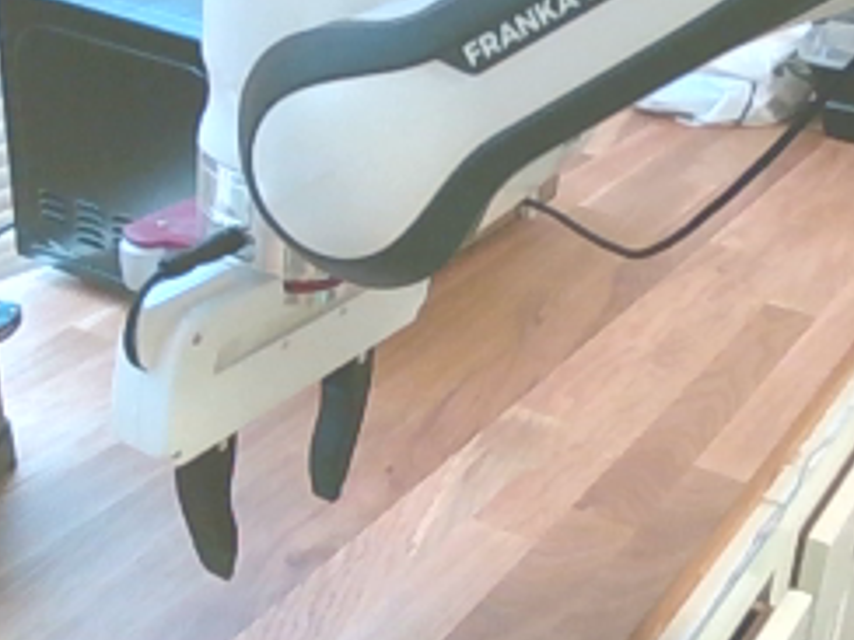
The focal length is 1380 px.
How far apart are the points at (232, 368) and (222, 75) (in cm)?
13.3
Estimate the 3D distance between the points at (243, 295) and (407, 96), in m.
0.182
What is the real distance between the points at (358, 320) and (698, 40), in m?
0.317
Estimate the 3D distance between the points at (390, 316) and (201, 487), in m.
0.134
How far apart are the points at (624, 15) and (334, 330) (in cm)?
29.9
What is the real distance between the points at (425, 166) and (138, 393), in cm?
20.5
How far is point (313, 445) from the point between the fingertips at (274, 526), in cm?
4.9
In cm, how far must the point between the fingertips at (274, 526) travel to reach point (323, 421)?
6.2
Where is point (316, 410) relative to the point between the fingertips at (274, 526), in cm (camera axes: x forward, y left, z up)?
1.2, -2.0, 6.1
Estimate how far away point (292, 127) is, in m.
0.489
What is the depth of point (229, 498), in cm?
67.5
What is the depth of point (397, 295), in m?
0.738
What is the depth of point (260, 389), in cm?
65.4
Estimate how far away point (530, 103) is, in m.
0.473
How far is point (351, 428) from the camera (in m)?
0.759
